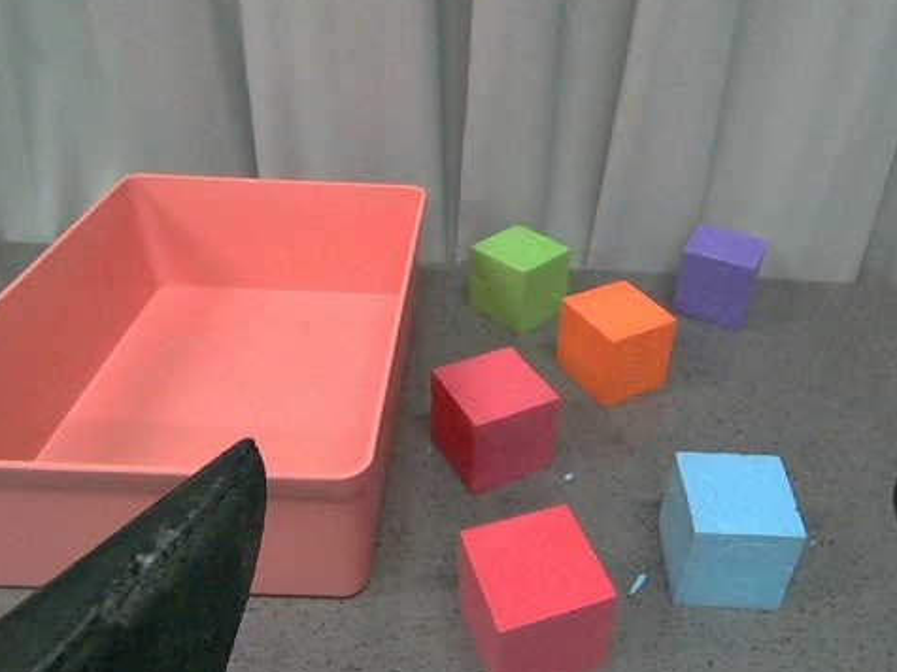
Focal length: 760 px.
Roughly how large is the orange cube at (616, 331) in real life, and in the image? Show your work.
Physical size: about 9.6 cm
Endpoints: (616, 282), (616, 403)
Apparent size = 403 - 282 = 121 px
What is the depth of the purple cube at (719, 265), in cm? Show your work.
Physical size: about 8.2 cm
Endpoints: (704, 320), (730, 231)
Apparent size = sqrt((730 - 704)^2 + (320 - 231)^2) = 93 px
Distance = focal length * physical size / apparent size = 760 * 8.2 / 93 = 67.0 cm
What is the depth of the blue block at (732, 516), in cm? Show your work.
Physical size: about 8.3 cm
Endpoints: (729, 607), (735, 456)
Apparent size = sqrt((735 - 729)^2 + (607 - 456)^2) = 151 px
Distance = focal length * physical size / apparent size = 760 * 8.3 / 151 = 41.8 cm
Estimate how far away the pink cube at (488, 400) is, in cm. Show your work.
Physical size: about 8.3 cm
Endpoints: (472, 357), (518, 476)
Apparent size = sqrt((518 - 472)^2 + (476 - 357)^2) = 128 px
Distance = focal length * physical size / apparent size = 760 * 8.3 / 128 = 49.3 cm
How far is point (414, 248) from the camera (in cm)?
54.3
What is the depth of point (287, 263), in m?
0.658
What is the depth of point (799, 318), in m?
0.686
